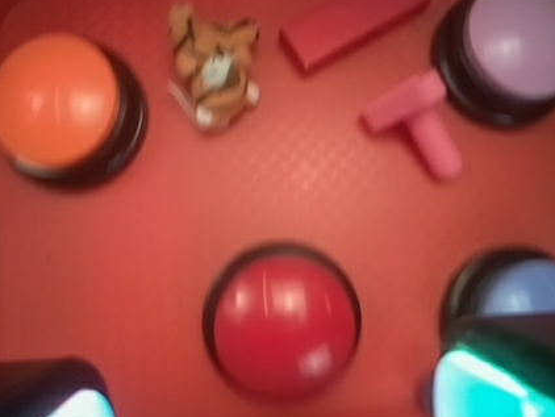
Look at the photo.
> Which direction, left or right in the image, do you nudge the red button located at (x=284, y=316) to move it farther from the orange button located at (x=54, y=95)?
Right
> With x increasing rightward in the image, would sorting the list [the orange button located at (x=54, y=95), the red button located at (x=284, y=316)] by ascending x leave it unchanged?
Yes
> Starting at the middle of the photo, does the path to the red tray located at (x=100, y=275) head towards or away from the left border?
Towards
